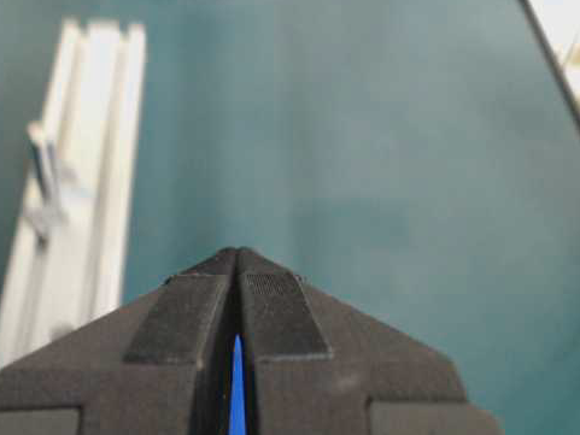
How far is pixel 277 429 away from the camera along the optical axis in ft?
0.29

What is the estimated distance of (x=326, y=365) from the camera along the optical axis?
0.10 metres

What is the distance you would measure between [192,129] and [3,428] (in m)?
0.48

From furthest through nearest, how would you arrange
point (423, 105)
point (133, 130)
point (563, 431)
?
point (423, 105), point (133, 130), point (563, 431)

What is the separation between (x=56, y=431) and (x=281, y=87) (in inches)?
21.00

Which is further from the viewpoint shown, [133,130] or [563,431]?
[133,130]

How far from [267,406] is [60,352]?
0.03 metres

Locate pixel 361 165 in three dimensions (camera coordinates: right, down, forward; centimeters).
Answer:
(5.1, -3.7, 55.8)

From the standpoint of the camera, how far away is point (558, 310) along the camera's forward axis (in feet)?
1.63

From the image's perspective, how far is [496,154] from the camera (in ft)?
1.93

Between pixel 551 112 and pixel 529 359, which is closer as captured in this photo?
pixel 529 359

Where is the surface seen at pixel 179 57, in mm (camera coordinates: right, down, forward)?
(-88, -128, 610)

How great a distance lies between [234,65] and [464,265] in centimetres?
24.4

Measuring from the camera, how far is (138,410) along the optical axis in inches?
3.47

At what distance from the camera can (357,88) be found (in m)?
0.62

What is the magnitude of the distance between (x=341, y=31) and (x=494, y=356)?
32.5 cm

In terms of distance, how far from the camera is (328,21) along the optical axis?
67.5cm

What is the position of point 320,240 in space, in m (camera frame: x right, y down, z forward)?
(0.020, 0.015, 0.504)

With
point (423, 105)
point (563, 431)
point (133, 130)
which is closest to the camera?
point (563, 431)

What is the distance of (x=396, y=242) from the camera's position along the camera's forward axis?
0.51 metres

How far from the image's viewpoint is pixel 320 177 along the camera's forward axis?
0.54 metres

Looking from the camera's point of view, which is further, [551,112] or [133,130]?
[551,112]

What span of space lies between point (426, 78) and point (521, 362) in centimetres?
26.7
